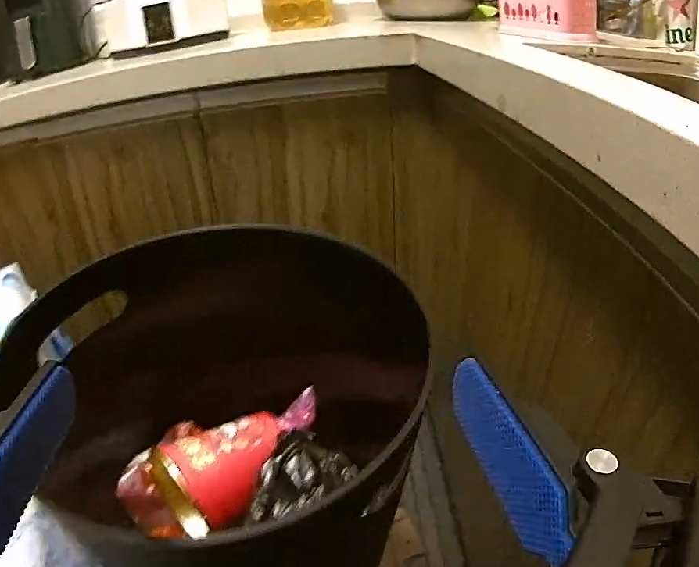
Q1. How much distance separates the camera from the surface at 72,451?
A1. It's roughly 253 mm from the lens.

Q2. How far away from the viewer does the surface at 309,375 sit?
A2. Maybe 345 mm.

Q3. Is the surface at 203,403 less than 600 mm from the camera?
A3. yes

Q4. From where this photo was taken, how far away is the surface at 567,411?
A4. It's roughly 376 mm from the lens.

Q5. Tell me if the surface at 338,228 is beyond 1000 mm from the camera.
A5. no

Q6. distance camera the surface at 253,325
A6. The depth is 339 mm.

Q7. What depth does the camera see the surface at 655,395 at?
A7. 253 mm or so.

